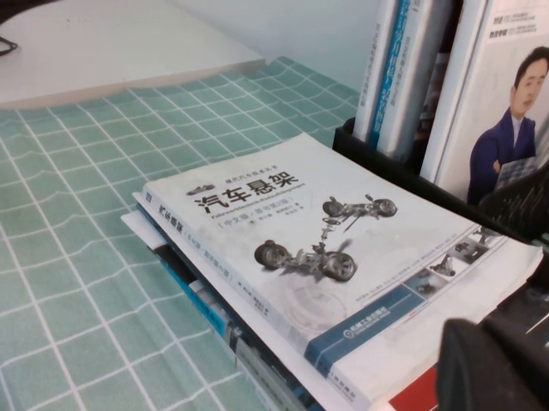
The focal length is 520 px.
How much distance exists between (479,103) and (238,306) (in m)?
0.28

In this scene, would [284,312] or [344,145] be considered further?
[344,145]

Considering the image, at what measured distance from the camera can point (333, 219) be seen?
441mm

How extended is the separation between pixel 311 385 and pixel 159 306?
172 mm

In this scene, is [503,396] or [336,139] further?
[336,139]

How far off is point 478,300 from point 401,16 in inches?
10.31

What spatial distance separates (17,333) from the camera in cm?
40.9

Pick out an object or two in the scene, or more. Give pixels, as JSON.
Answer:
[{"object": "red cover", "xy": [420, 398]}]

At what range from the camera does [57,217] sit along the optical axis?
1.762 feet

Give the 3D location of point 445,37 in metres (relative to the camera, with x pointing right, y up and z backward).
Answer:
(0.160, 0.158, -0.471)

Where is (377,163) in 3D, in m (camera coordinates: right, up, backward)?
(0.114, 0.050, -0.537)

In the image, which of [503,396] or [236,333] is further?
[236,333]

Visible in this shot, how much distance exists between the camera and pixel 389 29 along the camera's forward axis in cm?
48.2

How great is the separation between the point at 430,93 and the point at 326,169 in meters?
0.12

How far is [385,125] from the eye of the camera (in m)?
0.53

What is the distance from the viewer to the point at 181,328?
0.42m

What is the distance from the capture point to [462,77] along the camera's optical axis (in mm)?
438

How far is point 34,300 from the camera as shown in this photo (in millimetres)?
439
